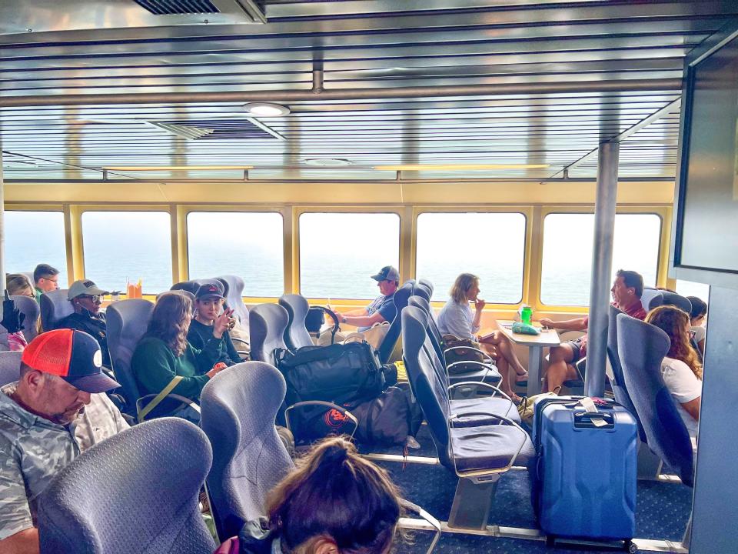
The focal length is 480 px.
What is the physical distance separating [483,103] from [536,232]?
4.02m

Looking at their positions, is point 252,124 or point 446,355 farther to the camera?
point 446,355

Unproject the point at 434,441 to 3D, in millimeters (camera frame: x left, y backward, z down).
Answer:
(-349, -2561, 872)

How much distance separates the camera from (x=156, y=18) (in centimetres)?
157

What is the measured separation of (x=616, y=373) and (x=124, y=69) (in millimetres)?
3294

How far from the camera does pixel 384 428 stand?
345 cm

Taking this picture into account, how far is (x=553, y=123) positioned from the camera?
3.16 meters

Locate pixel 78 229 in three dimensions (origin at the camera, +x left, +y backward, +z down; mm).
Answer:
(4361, -7227, -709)

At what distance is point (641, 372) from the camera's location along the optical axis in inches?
99.7

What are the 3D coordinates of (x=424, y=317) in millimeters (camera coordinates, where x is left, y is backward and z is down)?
(-411, -3557, 298)

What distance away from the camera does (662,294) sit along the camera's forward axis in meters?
4.39

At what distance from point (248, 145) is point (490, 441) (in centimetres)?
301

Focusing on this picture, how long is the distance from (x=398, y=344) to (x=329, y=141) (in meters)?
3.11

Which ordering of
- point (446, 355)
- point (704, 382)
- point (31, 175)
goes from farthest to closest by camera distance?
point (31, 175), point (446, 355), point (704, 382)

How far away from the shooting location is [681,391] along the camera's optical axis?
2.77 m

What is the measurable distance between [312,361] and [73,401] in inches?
68.5

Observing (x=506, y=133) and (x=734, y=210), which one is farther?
(x=506, y=133)

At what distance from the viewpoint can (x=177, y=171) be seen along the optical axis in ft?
19.6

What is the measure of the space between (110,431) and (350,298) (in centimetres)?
496

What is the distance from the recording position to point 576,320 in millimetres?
5465

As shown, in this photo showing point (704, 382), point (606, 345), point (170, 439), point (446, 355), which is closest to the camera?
point (170, 439)

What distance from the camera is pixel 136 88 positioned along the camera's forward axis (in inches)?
103
